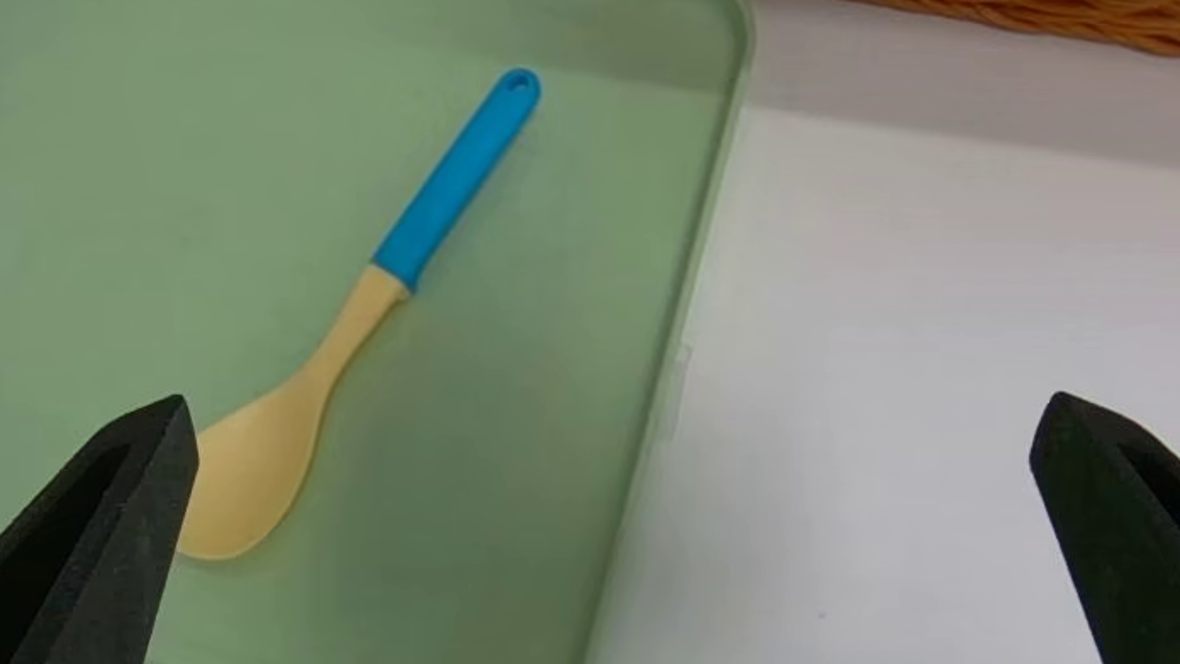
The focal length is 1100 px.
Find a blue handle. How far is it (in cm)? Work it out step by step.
Pixel: (487, 134)
Endpoints: (392, 274), (528, 69)
Size in pixels = sqrt((528 - 392)^2 + (274 - 69)^2) = 246 px
Actual size: about 7.7 cm
Distance from the camera = focal length * actual size / size in pixels = 1100 * 7.7 / 246 = 34.4 cm
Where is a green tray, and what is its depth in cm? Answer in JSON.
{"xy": [134, 87], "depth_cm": 38.3}
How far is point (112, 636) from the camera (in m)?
0.097
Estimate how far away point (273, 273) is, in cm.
35.4
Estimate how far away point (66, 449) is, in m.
0.347
